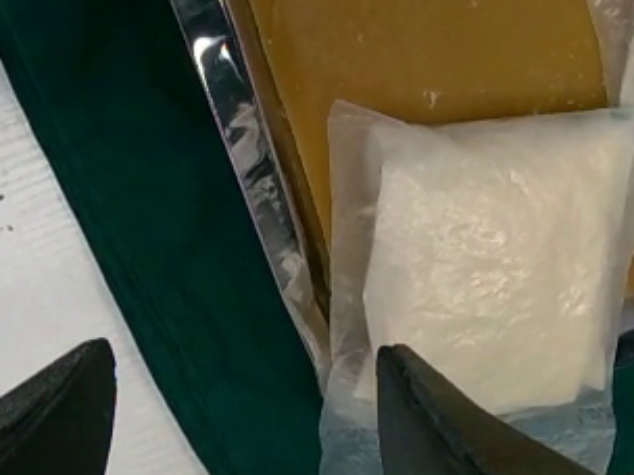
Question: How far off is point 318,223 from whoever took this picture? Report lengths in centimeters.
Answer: The depth is 23.1 cm.

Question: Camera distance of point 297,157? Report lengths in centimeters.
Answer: That's 22.3 cm.

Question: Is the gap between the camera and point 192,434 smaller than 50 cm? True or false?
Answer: true

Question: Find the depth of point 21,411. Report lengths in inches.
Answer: I'd estimate 4.1 in.

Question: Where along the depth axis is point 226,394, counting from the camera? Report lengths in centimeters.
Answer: I'd estimate 25.8 cm.

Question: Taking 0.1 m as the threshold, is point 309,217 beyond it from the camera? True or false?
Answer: true

